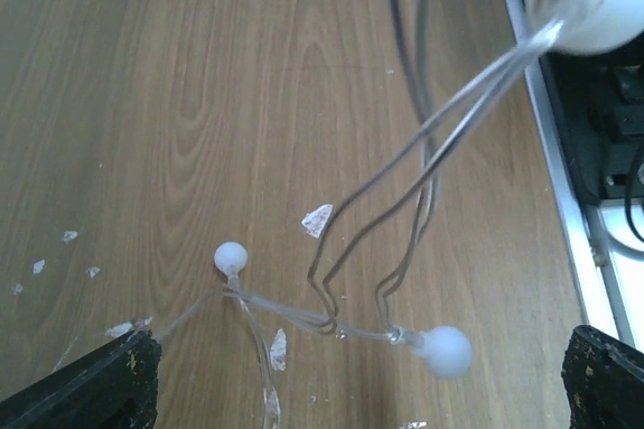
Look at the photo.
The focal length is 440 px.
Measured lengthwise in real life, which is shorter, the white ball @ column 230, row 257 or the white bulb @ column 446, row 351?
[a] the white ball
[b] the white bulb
a
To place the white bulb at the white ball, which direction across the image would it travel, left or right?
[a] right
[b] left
b
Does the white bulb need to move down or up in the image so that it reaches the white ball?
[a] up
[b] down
a
